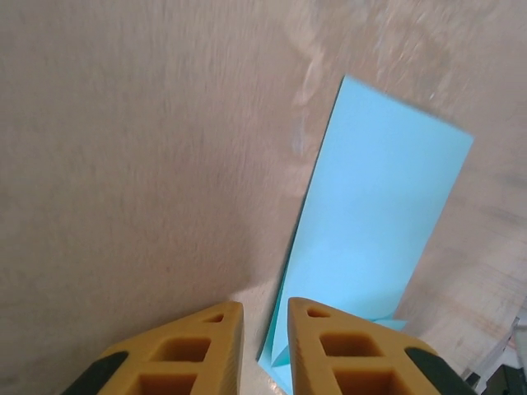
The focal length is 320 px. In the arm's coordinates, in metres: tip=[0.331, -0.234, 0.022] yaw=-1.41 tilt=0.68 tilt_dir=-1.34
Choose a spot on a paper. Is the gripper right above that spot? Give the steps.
Paper: at (390, 160)
Spot straight below the gripper: (247, 298)
Offset right in the image ≈ 0.066 m
Offset up in the image ≈ 0.033 m
Image right, in the arm's axes = (cos(yaw), sin(yaw)) = (cos(-1.41), sin(-1.41)) = (0.160, -0.987)
Image up, in the arm's axes = (-sin(yaw), cos(yaw)) = (0.987, 0.160)
Move = offset right × image right + offset up × image up = 0.066 × (0.160, -0.987) + 0.033 × (0.987, 0.160) = (0.043, -0.060) m
Target = tip + move = (0.331, -0.234) + (0.043, -0.060) = (0.374, -0.294) m
Length of the move = √(0.043² + (-0.060)²) = 0.074 m
Lined up (within 0.02 m)? 0.074 ≥ 0.02, so no
